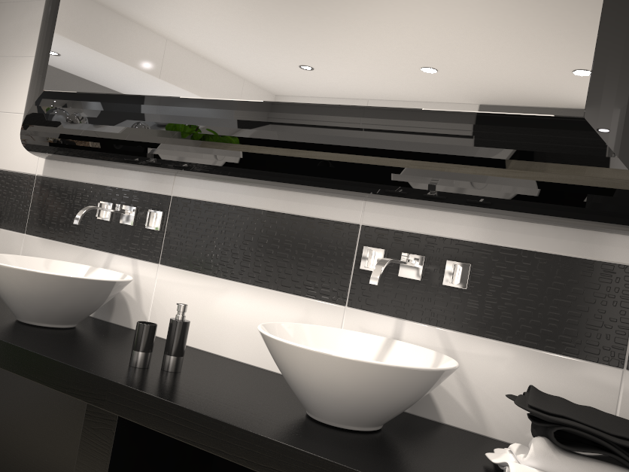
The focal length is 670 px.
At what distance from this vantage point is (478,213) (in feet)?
6.49

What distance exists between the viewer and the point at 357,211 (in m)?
2.24

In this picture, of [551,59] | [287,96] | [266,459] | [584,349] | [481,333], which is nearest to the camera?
[266,459]

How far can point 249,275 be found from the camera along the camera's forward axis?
2.44 meters

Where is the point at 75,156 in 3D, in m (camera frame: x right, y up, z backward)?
(-1.00, 0.34, -2.80)

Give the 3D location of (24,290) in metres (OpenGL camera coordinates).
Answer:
(-0.99, -0.19, -2.28)

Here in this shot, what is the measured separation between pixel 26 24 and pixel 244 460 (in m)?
2.62

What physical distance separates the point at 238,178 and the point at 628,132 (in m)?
1.29

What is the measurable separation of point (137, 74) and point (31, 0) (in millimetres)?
1223

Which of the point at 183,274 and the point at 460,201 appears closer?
the point at 460,201

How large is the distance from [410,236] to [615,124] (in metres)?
0.72

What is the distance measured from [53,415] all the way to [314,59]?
5.56 ft

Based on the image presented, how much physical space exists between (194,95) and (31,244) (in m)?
1.27

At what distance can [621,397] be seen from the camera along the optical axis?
5.84ft

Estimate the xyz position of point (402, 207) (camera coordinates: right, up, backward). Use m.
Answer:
(0.28, 0.09, -2.16)

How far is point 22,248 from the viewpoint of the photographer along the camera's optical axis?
122 inches

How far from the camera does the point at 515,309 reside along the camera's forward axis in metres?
1.95

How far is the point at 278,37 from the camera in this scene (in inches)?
85.0

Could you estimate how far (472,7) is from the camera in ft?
6.02

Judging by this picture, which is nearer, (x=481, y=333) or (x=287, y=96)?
(x=481, y=333)

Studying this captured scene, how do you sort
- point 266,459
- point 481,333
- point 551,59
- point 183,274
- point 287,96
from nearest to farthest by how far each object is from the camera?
point 266,459 < point 551,59 < point 481,333 < point 287,96 < point 183,274

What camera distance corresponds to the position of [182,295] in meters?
2.58
